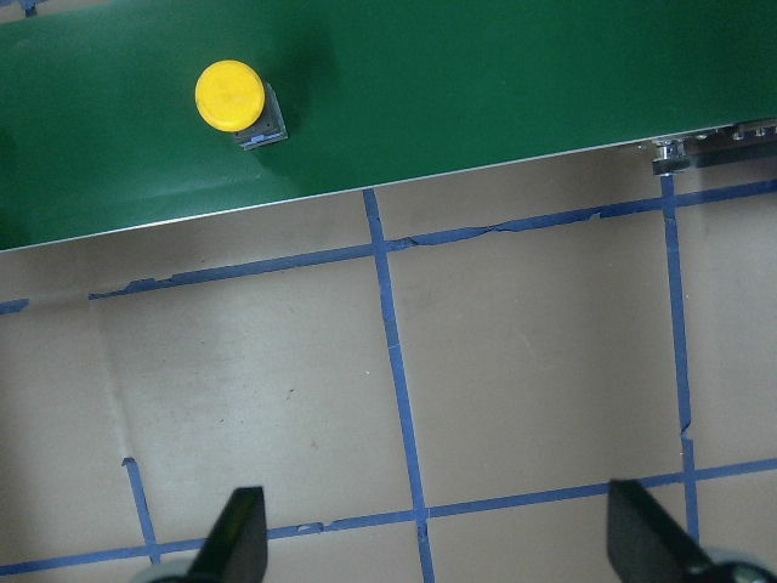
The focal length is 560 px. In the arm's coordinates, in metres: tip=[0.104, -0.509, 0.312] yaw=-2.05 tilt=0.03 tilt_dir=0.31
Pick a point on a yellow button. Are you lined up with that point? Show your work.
Yellow button: pixel (231, 90)
Going straight down, the gripper lands at: (414, 326)
Offset right in the picture ≈ -0.107 m
Offset up in the picture ≈ 0.163 m
Picture right, in the arm's axes = (cos(yaw), sin(yaw)) = (cos(-2.05), sin(-2.05)) = (-0.461, -0.887)
Picture up, in the arm's axes = (-sin(yaw), cos(yaw)) = (0.887, -0.461)
Move = offset right × picture right + offset up × picture up = -0.107 × (-0.461, -0.887) + 0.163 × (0.887, -0.461) = (0.194, 0.020) m
New position = tip + move = (0.104, -0.509) + (0.194, 0.020) = (0.298, -0.489) m
Distance to move = √(0.194² + 0.020²) = 0.195 m
Lined up (within 0.02 m)? 0.195 ≥ 0.02, so no
